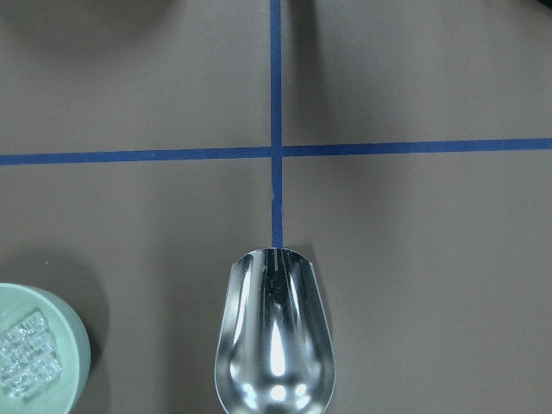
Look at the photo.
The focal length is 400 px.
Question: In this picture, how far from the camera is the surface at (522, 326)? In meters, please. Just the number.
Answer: 0.347

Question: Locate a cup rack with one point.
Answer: No cup rack visible

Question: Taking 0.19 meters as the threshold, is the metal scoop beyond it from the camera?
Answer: Yes

